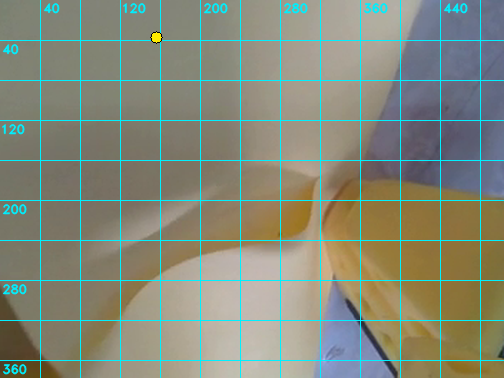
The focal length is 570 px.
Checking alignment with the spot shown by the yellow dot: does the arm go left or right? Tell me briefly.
Confirmed: left.
